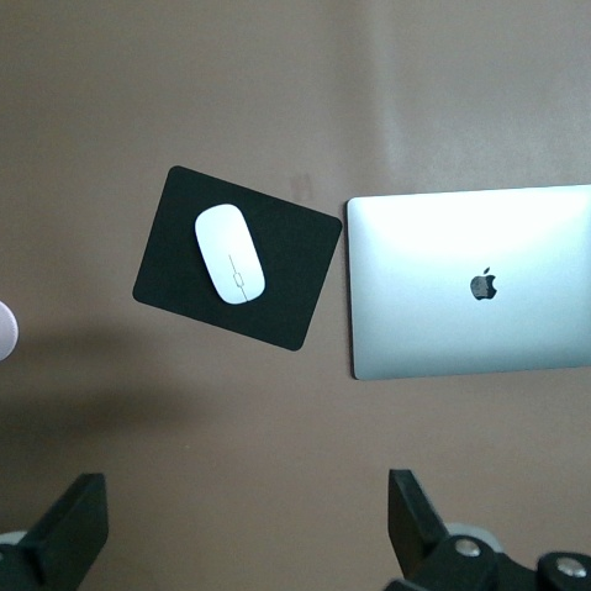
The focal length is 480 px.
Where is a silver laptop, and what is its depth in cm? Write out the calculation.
Pixel: (471, 283)
Edge pixels: (477, 192), (487, 372)
Span in pixels = √((487 − 477)² + (372 − 192)²) = 180 px
Actual span ≈ 20.8 cm
Depth = focal length × actual span / span in pixels = 480 × 20.8 / 180 = 55.5 cm
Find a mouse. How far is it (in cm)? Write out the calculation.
Pixel: (225, 243)
Edge pixels: (212, 206), (246, 302)
Span in pixels = √((246 − 212)² + (302 − 206)²) = 102 px
Actual span ≈ 11.2 cm
Depth = focal length × actual span / span in pixels = 480 × 11.2 / 102 = 52.7 cm
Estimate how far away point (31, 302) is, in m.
0.553
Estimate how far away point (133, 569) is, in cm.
59.2
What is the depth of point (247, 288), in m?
0.535
